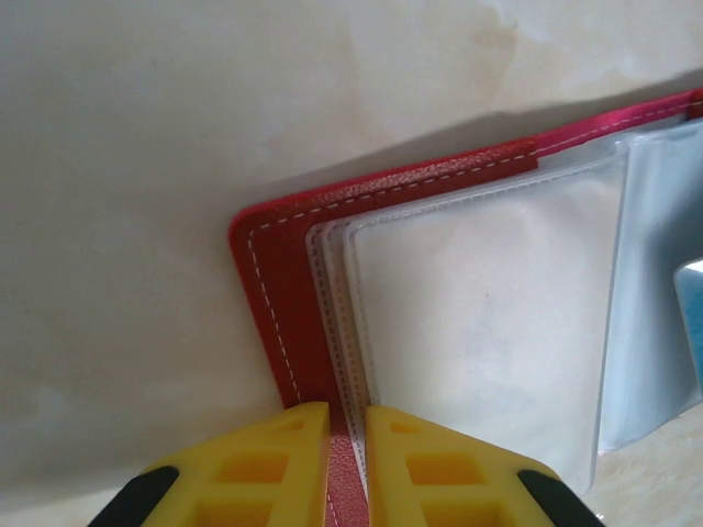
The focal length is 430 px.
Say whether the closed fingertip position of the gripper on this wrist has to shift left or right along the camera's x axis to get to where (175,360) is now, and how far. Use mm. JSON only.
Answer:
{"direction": "left", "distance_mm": 32}

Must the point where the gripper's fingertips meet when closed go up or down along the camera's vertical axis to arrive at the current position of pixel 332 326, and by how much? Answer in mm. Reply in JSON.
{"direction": "up", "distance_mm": 23}

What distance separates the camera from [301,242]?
7.7 cm

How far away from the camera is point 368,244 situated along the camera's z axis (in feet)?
0.258

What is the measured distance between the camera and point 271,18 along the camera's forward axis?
6.3cm

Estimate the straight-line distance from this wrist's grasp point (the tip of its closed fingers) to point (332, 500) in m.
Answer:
0.024

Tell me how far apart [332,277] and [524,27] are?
0.186 ft

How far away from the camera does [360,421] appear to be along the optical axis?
94 mm

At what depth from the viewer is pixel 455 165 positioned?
0.081 m

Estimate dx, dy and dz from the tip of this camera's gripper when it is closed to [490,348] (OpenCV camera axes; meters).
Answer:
(0.032, -0.016, 0.002)

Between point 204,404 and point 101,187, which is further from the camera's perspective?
point 204,404

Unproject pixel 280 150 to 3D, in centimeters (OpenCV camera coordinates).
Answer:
(-1.0, -1.9, 7.1)

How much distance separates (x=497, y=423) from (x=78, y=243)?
0.098 meters

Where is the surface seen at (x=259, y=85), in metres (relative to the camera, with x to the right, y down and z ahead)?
(-0.013, -0.028, 0.066)

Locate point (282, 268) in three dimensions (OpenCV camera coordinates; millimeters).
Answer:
(-11, 0, 78)

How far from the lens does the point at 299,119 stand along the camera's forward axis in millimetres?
70

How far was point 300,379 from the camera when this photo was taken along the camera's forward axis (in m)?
0.088

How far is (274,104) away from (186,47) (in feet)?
0.048

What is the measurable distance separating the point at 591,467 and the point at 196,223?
149mm

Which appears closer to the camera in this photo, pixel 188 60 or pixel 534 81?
pixel 188 60

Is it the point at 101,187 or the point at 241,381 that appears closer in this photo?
the point at 101,187

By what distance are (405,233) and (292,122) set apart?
28 mm

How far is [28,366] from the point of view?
0.071m

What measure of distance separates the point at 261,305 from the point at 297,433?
24mm

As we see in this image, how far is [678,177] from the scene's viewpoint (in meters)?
0.094
